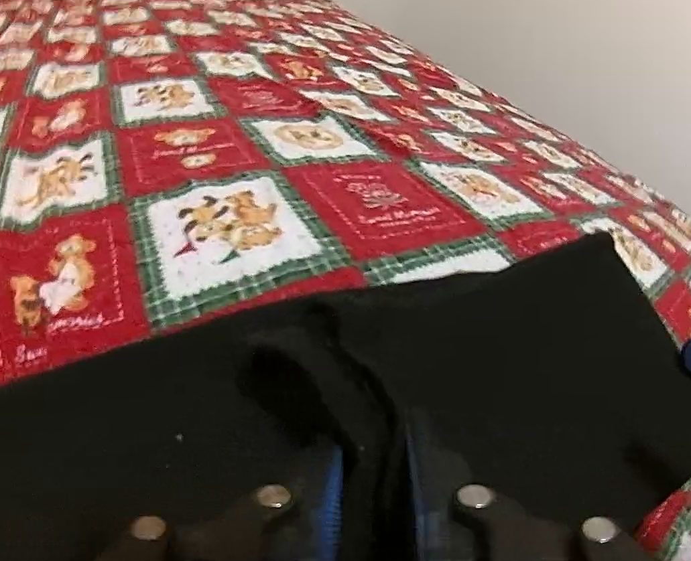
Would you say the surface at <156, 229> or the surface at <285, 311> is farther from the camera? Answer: surface at <156, 229>
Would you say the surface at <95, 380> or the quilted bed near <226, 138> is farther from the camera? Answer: quilted bed near <226, 138>
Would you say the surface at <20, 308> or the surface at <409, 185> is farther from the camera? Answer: surface at <409, 185>
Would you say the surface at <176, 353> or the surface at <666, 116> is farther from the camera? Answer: surface at <666, 116>
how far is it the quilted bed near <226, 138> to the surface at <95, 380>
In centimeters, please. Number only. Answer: 20.3
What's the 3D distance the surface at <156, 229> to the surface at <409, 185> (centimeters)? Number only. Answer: 15.7
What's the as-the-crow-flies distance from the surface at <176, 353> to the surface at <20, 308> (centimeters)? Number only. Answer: 9.1
